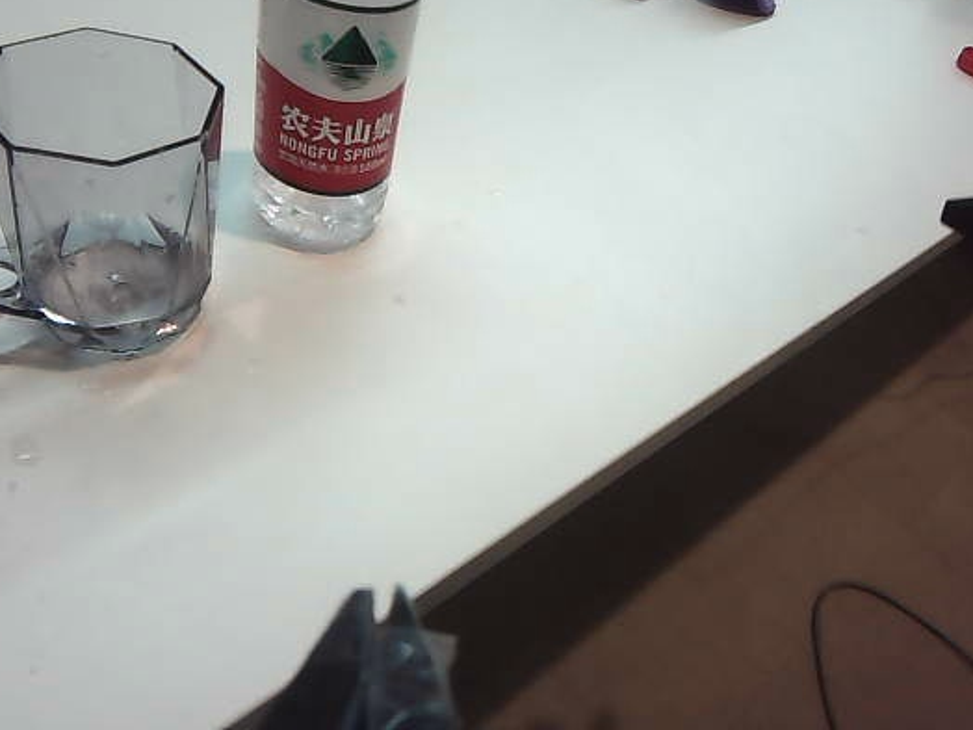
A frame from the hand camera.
Q1. Going 40 centimetres along the direction the fingers point: short of the mug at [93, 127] still?
A1. no

Q2. Should you shift left or right to be lined up with the mug?
A2. left

